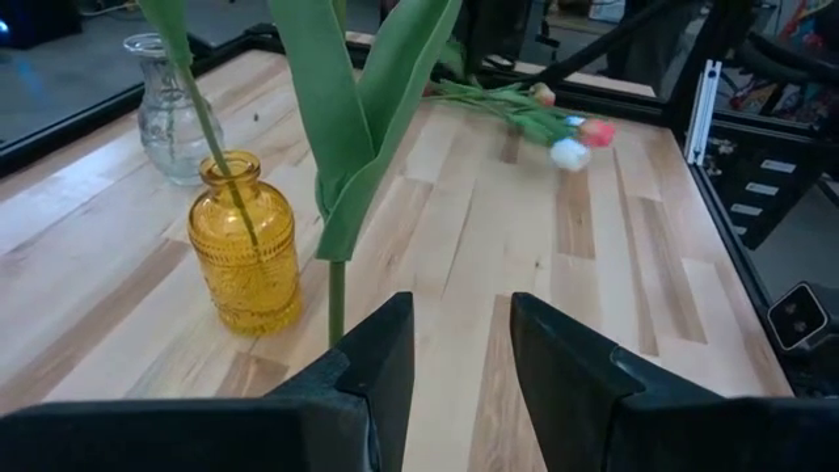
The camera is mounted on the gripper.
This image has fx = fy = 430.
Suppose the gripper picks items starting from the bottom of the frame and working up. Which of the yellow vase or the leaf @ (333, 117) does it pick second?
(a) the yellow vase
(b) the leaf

b

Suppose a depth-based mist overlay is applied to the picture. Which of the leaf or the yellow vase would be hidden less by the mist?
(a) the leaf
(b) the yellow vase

a

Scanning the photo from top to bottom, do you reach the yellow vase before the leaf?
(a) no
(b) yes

a

